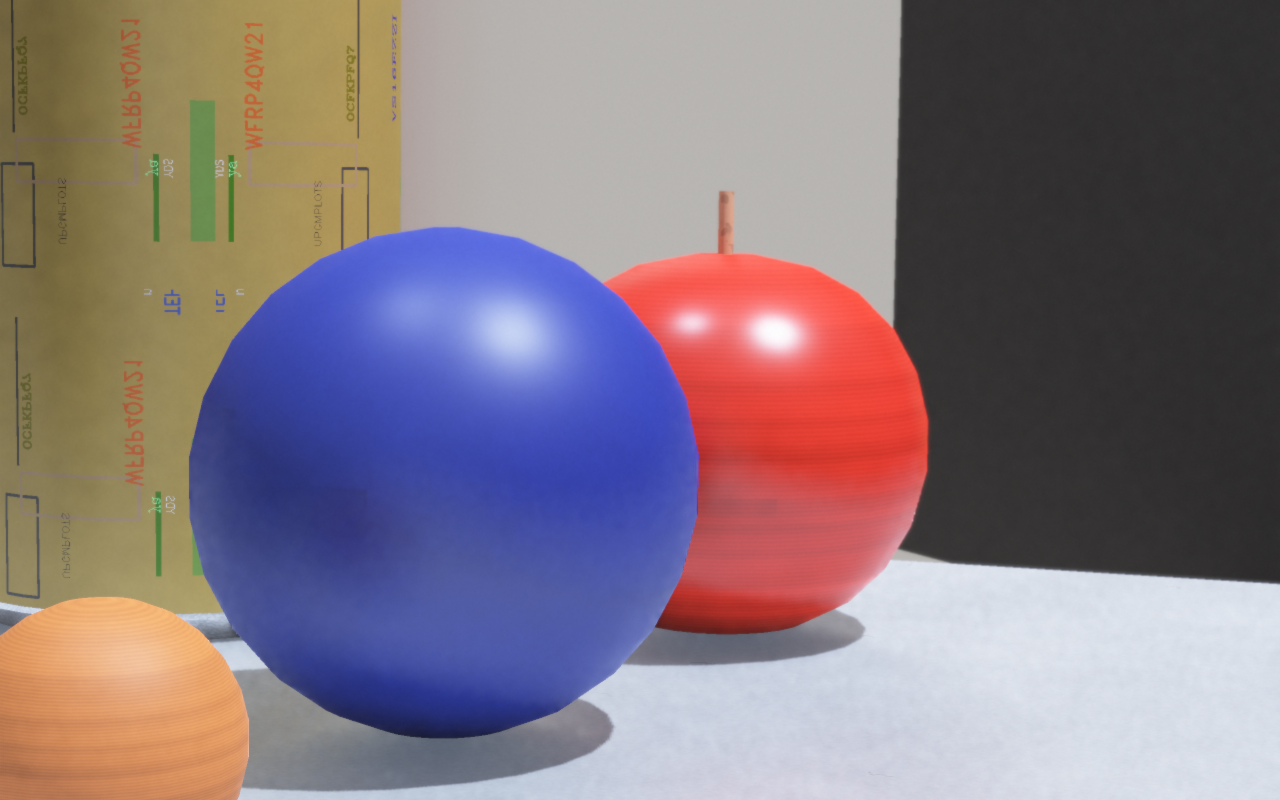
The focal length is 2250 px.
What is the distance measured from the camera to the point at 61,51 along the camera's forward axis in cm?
34.3

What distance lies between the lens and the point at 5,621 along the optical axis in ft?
1.193

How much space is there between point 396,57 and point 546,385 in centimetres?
12.3

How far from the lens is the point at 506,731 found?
30.0 cm

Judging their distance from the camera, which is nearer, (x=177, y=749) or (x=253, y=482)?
(x=177, y=749)

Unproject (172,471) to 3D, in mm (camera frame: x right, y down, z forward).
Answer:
(-72, 11, 348)

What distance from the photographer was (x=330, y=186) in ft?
1.172

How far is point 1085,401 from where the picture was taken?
201.43 inches

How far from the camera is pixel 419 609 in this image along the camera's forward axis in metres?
0.266

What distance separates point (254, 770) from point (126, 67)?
11.9cm

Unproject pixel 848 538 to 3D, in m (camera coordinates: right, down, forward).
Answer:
(0.032, 0.021, 0.344)

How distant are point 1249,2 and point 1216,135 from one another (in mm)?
282

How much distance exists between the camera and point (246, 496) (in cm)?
27.2

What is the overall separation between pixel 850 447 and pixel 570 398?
0.081 meters

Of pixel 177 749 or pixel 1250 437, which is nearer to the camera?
pixel 177 749

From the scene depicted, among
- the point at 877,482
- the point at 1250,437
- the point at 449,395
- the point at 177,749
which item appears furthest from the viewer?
the point at 1250,437

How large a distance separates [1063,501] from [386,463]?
16.542 feet

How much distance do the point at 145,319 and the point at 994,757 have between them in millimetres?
146

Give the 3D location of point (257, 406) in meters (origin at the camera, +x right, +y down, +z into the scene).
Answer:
(-0.046, 0.001, 0.273)

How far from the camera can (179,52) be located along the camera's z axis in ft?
1.124

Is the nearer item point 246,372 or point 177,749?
point 177,749

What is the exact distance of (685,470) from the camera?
28.5 centimetres

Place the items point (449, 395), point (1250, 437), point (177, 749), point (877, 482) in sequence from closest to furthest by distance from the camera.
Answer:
1. point (177, 749)
2. point (449, 395)
3. point (877, 482)
4. point (1250, 437)
